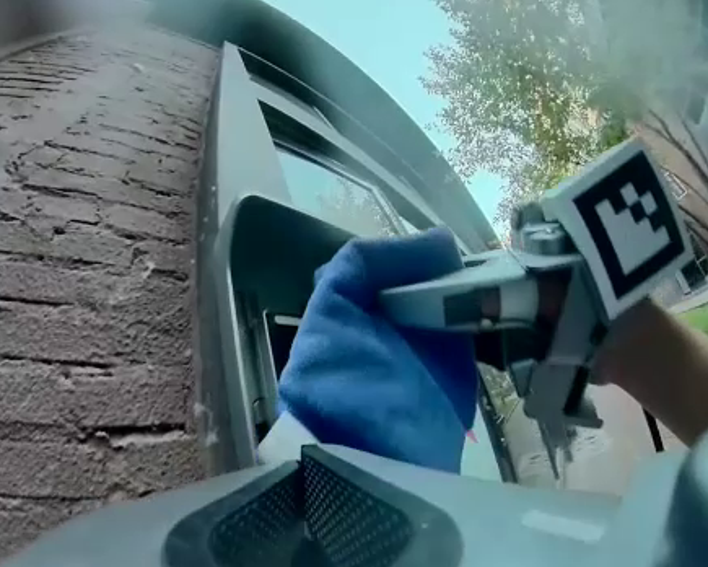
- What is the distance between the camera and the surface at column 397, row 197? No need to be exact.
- Close to 1.83 m.
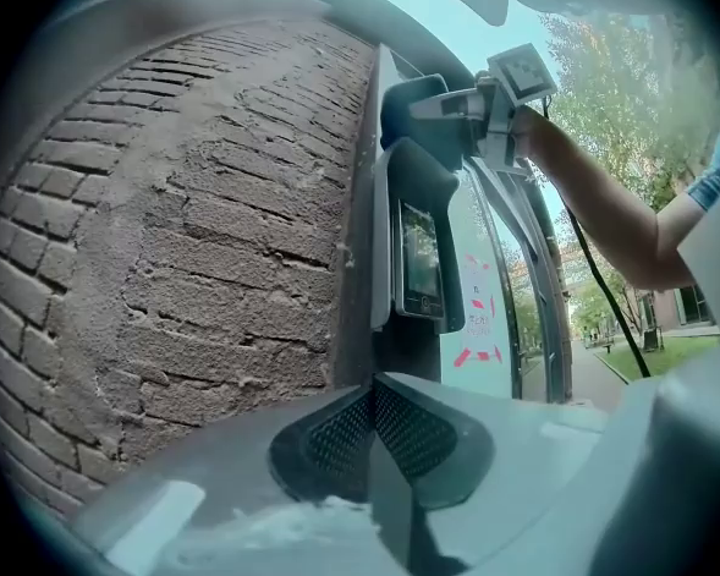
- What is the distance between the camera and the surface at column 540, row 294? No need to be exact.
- Close to 1.81 m.
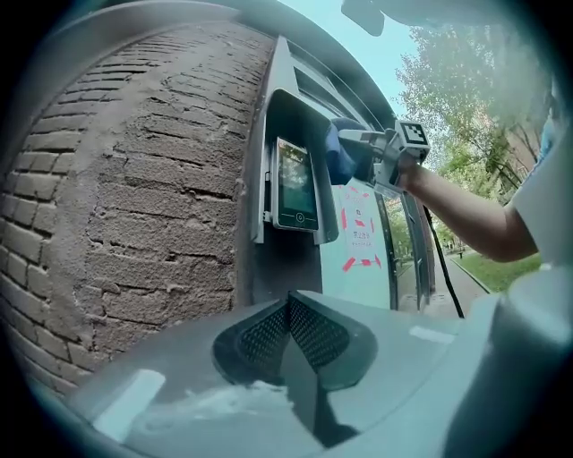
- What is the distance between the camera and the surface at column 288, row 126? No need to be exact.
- Close to 0.22 m.
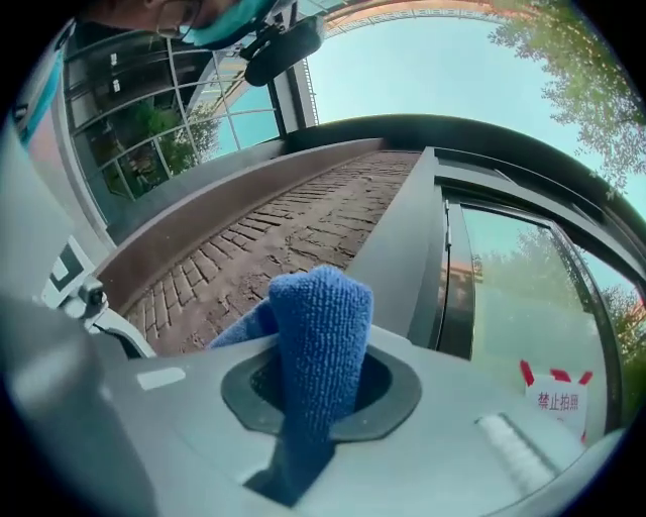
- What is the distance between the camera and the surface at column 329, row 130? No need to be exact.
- Close to 3.27 m.
